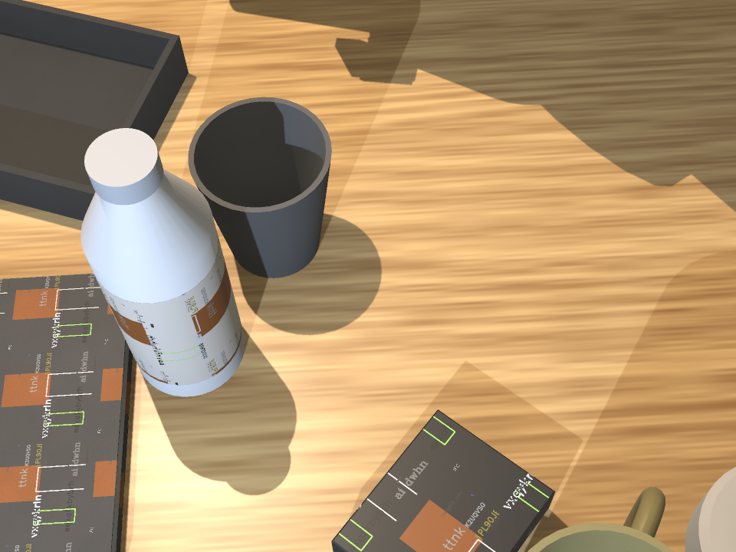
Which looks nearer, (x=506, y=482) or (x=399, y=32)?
(x=506, y=482)

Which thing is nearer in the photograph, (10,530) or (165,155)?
(10,530)

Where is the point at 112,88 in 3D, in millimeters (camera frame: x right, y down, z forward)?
(-163, -120, 672)

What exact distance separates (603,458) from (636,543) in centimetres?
13.1

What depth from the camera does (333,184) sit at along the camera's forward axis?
0.634 meters

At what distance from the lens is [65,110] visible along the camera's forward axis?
66.3cm

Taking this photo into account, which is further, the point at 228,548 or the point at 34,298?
the point at 34,298

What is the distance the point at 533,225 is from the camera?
2.021 feet

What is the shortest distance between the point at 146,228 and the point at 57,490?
158mm

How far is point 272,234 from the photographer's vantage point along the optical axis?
0.548 meters

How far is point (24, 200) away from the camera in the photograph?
62.5 cm

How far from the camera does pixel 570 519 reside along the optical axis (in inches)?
20.73

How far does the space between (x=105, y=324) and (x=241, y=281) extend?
0.080 metres

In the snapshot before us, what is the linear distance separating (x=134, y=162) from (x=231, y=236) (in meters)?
0.138

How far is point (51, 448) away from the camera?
53.1 cm

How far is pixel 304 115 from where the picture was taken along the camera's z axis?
0.556 m

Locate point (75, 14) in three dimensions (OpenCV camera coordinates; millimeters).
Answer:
(-184, -165, 663)
